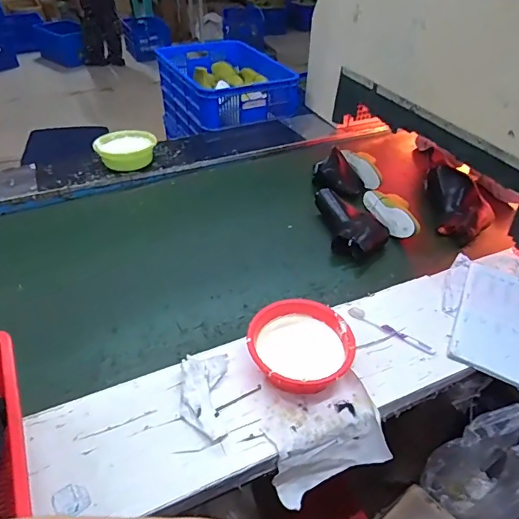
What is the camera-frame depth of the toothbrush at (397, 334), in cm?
92.1
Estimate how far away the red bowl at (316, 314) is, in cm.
83.1
